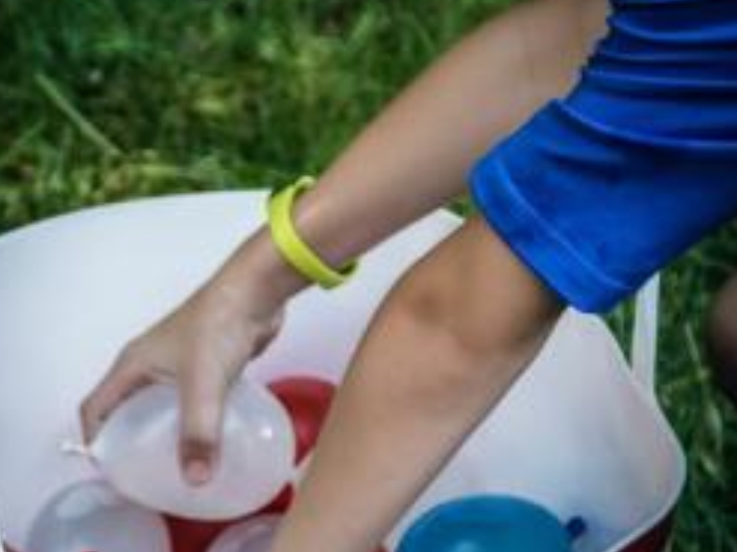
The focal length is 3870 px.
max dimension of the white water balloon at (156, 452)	0.4 feet
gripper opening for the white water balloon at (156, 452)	0.2 feet
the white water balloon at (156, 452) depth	6.5 feet
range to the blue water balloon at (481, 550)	6.5 feet
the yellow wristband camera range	6.1 feet
